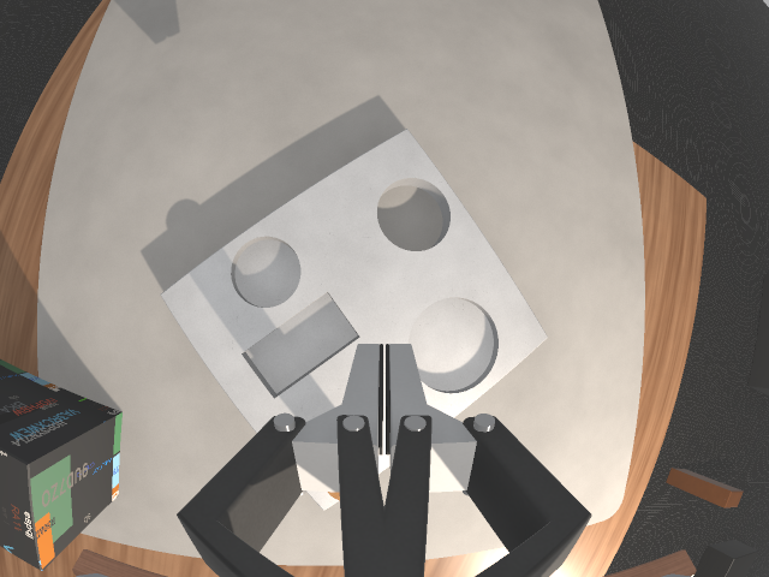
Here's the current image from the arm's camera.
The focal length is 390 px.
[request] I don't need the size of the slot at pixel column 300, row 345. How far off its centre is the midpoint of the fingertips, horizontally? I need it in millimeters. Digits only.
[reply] 30
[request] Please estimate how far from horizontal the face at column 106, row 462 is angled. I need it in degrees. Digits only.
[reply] 90
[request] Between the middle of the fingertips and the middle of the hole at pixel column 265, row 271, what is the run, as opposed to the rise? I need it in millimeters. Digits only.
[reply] 60
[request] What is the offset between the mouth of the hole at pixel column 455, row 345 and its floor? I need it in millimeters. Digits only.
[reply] 7
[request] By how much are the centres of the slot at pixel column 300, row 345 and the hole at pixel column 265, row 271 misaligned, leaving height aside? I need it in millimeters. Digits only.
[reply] 41
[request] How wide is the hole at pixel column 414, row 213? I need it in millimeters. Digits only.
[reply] 41
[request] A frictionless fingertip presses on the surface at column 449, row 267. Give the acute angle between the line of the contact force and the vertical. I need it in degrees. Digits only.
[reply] 0
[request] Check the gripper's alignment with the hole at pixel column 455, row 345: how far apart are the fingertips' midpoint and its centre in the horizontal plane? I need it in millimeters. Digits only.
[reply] 52
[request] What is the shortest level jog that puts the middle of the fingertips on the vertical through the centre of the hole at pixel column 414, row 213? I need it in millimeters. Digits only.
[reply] 75
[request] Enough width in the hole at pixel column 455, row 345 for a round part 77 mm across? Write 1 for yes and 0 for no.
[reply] 0
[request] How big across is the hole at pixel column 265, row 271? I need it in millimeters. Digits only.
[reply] 36
